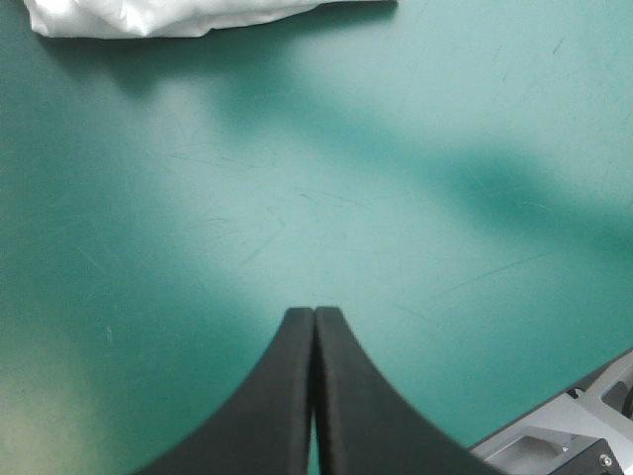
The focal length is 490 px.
[request] Which has more distance from the camera: the spot at (48, 244) or the spot at (620, 350)?
[reply] the spot at (620, 350)
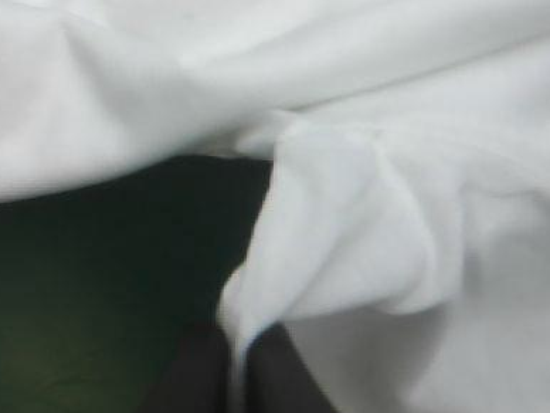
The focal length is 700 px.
[request] Which has more distance from the camera: the spot at (6, 63) or the spot at (264, 365)?
[reply] the spot at (6, 63)
